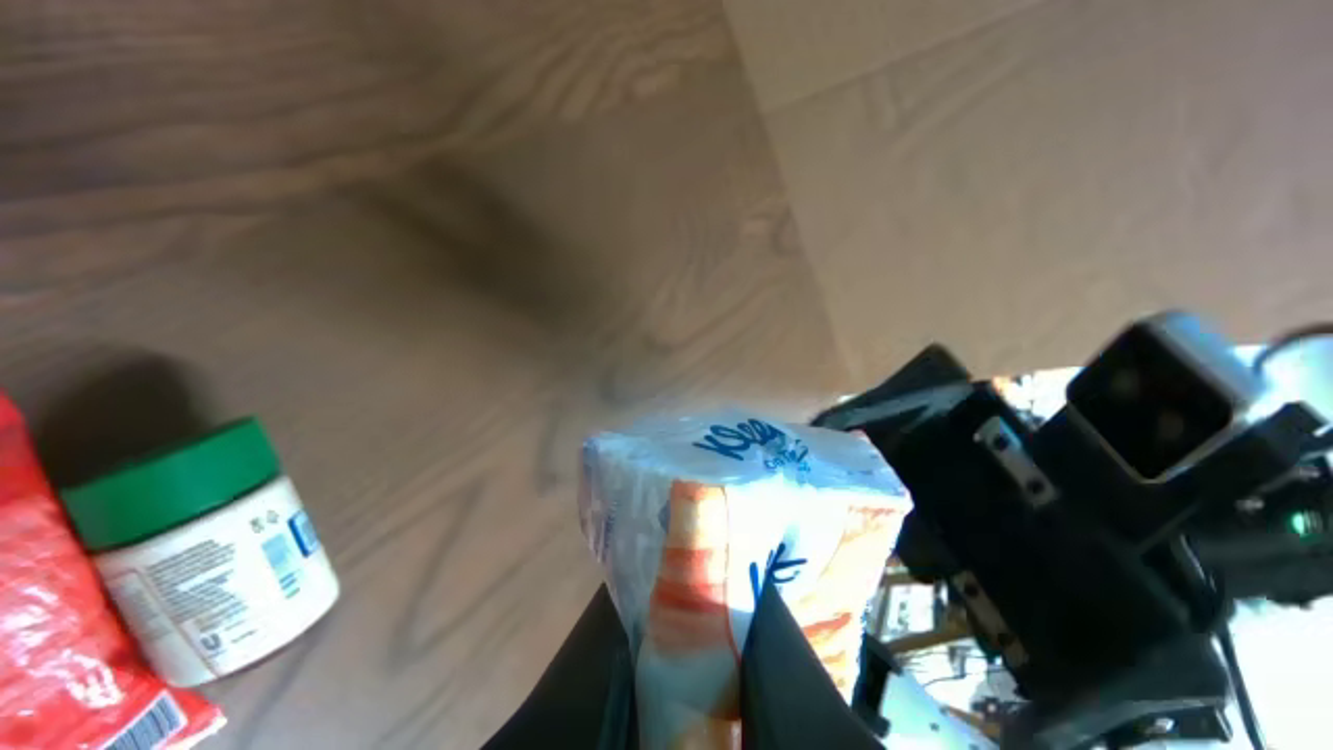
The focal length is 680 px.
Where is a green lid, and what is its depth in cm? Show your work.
Location: (188, 480)
Opposite edges: (159, 454), (187, 522)
Apparent size = sqrt((187 - 159)^2 + (522 - 454)^2) = 74 px
True size ≈ 2.5 cm
Depth = focal length * true size / apparent size = 680 * 2.5 / 74 = 23.0 cm
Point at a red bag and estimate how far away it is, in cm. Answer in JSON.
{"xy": [86, 698], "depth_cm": 22.7}
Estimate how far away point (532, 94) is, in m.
0.502
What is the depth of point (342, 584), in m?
0.336
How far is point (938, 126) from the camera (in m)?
0.775
